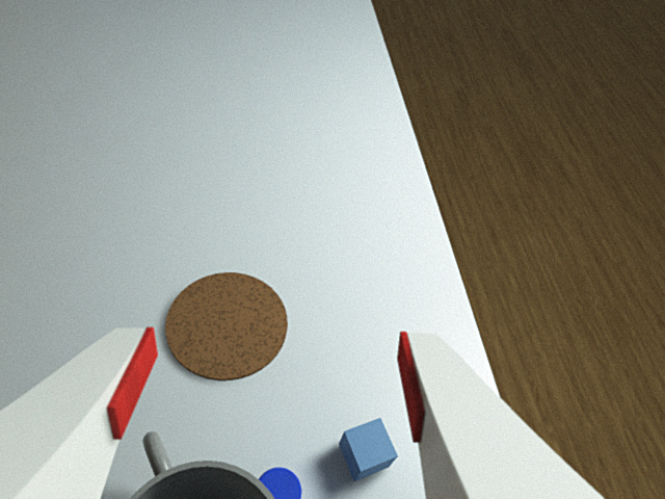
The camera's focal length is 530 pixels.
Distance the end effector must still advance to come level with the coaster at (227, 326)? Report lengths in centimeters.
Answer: 24.0 centimeters
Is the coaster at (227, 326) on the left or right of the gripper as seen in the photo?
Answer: Left
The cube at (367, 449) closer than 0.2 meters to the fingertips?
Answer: No
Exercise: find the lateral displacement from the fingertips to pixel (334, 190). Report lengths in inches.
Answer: 0.9 inches to the right
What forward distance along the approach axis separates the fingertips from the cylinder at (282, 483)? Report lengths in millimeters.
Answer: 117 millimeters
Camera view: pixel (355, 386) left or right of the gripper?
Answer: Right
